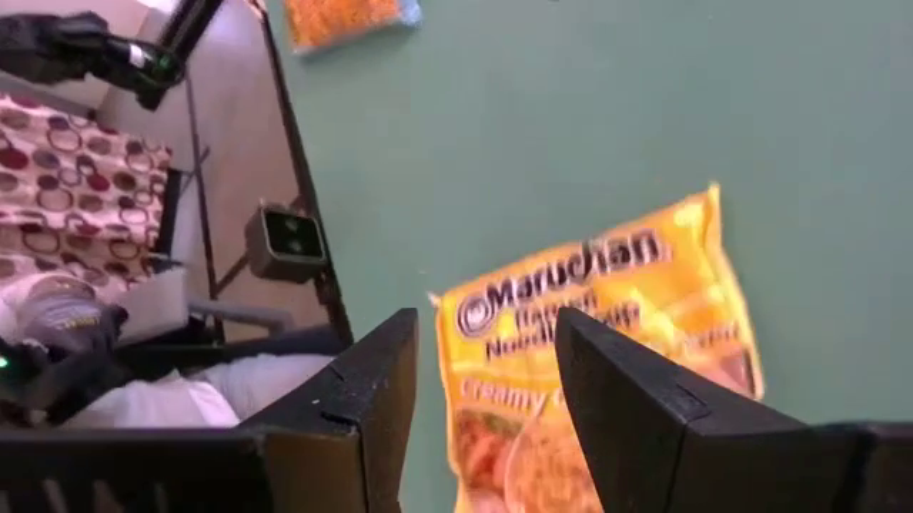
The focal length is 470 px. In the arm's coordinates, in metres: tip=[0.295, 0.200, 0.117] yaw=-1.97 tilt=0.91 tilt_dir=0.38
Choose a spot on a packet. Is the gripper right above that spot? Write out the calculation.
Packet: at (656, 307)
Spot straight below the gripper: (668, 353)
Gap right in the picture ≈ 0.002 m
Gap up in the picture ≈ 0.017 m
Picture right, in the arm's axes = (cos(yaw), sin(yaw)) = (cos(-1.97), sin(-1.97)) = (-0.389, -0.921)
Picture up, in the arm's axes = (-sin(yaw), cos(yaw)) = (0.921, -0.389)
Move = gap right × picture right + gap up × picture up = 0.002 × (-0.389, -0.921) + 0.017 × (0.921, -0.389) = (0.015, -0.008) m
Goal = tip + move = (0.295, 0.200) + (0.015, -0.008) = (0.310, 0.192) m
Distance to move = √(0.015² + (-0.008)²) = 0.017 m
Lined up (within 0.02 m)? 0.017 < 0.02, so yes
